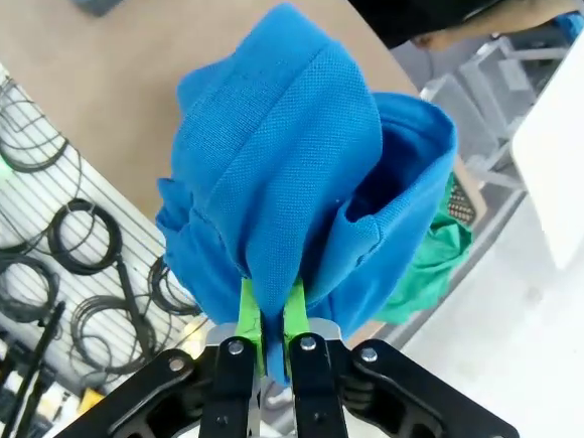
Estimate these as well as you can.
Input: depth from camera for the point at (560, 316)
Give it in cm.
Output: Maybe 138 cm.
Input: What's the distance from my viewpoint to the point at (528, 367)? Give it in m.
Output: Looks like 1.34 m.
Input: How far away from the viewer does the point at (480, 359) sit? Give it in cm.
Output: Depth: 157 cm.
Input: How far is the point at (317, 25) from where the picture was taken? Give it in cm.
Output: The point at (317, 25) sits about 66 cm away.
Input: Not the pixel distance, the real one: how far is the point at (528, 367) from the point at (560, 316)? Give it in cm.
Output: 29 cm
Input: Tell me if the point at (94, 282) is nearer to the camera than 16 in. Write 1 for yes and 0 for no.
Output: 0
